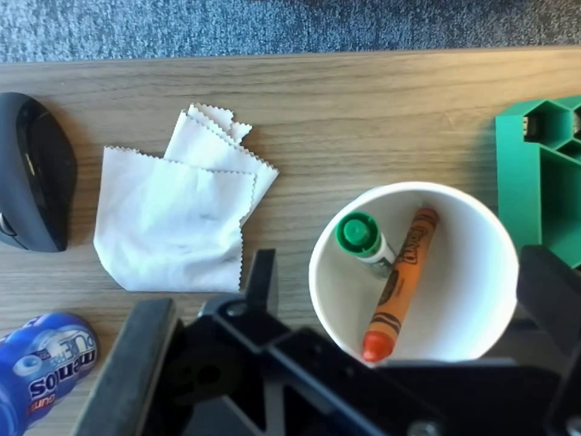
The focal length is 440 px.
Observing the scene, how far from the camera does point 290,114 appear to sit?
0.960 feet

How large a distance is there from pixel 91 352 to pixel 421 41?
90.5cm

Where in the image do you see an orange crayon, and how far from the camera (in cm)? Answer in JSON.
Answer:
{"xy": [410, 266], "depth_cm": 23.2}

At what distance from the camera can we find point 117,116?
309 mm

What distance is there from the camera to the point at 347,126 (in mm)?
289

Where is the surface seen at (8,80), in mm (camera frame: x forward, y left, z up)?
(314, 191, 94)

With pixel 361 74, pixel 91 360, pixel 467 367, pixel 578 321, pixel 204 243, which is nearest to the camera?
pixel 467 367

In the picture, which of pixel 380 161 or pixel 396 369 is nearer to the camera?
pixel 396 369

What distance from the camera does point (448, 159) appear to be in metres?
0.28

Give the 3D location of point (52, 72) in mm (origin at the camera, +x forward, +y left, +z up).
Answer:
(309, 159, 97)

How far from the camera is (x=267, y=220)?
0.31 metres

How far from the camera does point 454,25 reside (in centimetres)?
94.4

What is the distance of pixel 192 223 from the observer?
30.6cm

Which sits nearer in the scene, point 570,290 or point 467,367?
point 467,367

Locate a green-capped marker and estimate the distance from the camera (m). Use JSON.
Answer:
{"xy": [357, 234], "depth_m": 0.178}

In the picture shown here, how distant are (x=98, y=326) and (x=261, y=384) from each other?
0.914 ft

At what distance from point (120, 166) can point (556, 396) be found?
291mm

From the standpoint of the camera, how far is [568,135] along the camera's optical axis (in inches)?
9.09

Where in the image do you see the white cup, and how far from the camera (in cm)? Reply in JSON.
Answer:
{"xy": [478, 284], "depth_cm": 21.2}

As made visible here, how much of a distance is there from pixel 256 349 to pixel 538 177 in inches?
7.31
